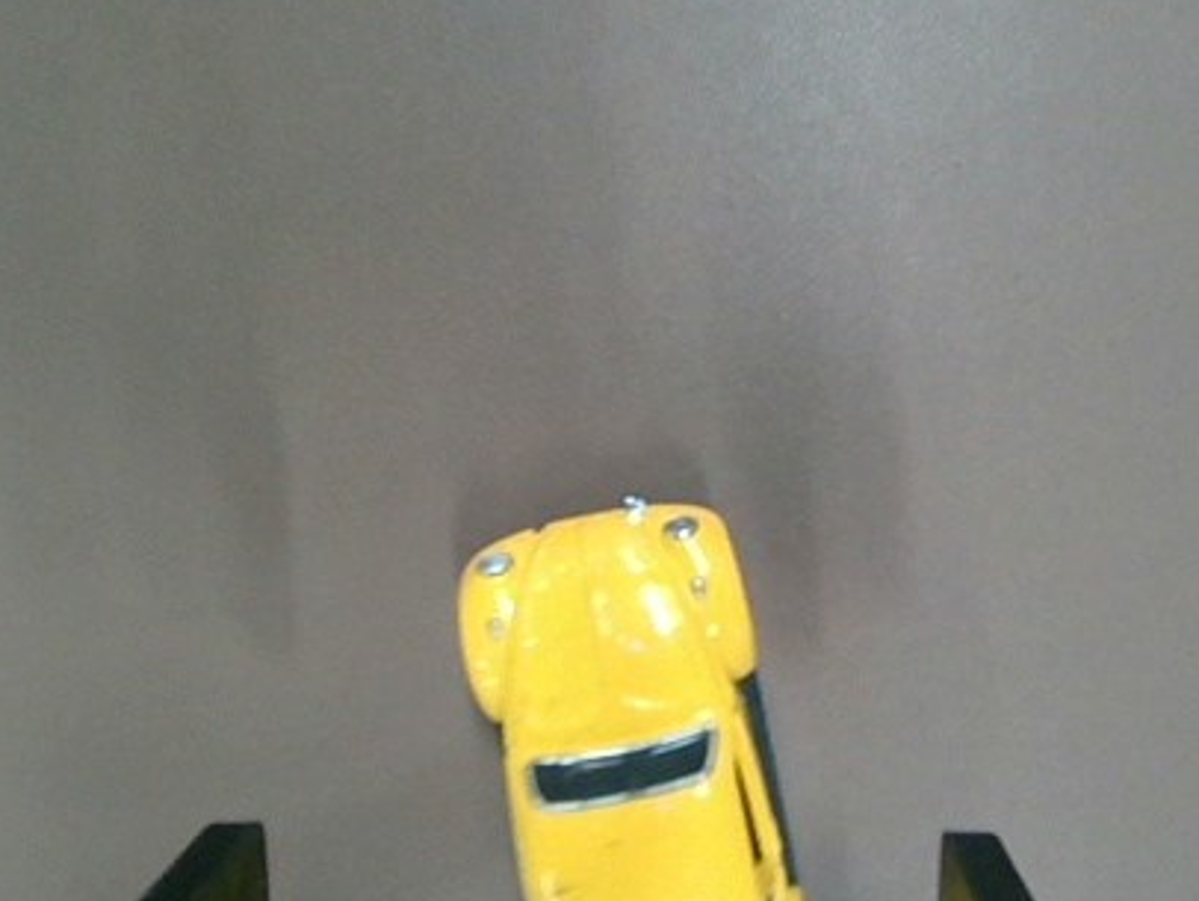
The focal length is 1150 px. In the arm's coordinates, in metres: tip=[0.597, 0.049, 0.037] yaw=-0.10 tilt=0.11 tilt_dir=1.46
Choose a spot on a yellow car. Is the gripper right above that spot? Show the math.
Yellow car: at (606, 633)
Where the gripper would land: (616, 839)
Error right in the image ≈ -0.002 m
Error up in the image ≈ 0.029 m
Image right, in the arm's axes = (cos(yaw), sin(yaw)) = (cos(-0.10), sin(-0.10)) = (0.995, -0.100)
Image up, in the arm's axes = (-sin(yaw), cos(yaw)) = (0.100, 0.995)
Move = error right · image right + error up · image up = -0.002 · (0.995, -0.100) + 0.029 · (0.100, 0.995) = (0.001, 0.029) m
Target = tip + move = (0.597, 0.049) + (0.001, 0.029) = (0.598, 0.078) m
Length of the move = √(0.001² + 0.029²) = 0.029 m
Lined up (within 0.02 m)? 0.029 ≥ 0.02, so no
